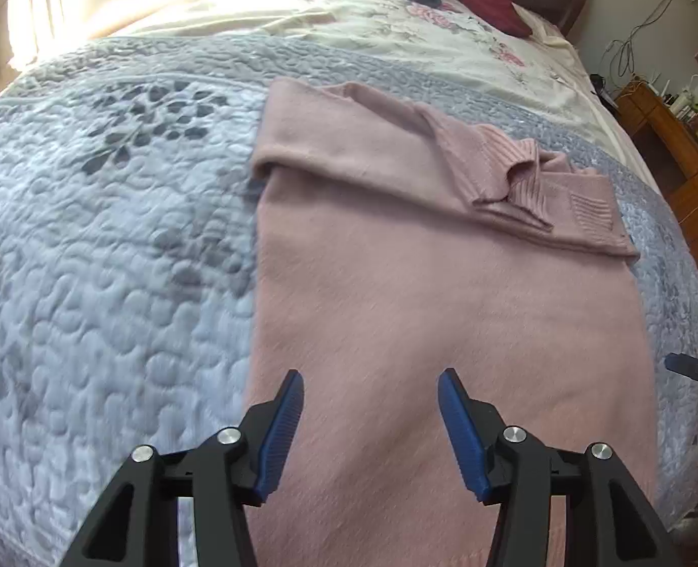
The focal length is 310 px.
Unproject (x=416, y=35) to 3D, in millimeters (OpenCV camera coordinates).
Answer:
(138, -557, 517)

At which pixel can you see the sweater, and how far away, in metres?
(421, 280), 0.228 metres

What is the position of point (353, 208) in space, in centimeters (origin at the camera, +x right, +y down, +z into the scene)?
(0.3, -6.1, 24.8)

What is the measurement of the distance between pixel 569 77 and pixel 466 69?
67.8cm

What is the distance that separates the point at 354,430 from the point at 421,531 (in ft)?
0.274

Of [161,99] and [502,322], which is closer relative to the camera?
[502,322]

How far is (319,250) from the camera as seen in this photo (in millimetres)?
216

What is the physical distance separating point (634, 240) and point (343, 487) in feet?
1.803

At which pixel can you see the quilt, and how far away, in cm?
(118,254), 17.4 cm

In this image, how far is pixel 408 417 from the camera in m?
0.171

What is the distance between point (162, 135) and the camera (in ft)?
0.777

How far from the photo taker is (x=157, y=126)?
24.0 cm

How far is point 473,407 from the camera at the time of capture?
0.289 ft

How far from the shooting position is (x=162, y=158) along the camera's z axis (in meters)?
0.226

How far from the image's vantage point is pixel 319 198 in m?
0.241

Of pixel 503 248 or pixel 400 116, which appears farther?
pixel 400 116

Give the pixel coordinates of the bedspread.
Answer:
[370, 27]

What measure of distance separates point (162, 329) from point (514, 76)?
0.812 meters

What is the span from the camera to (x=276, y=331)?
0.576ft

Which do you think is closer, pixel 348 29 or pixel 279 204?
pixel 279 204
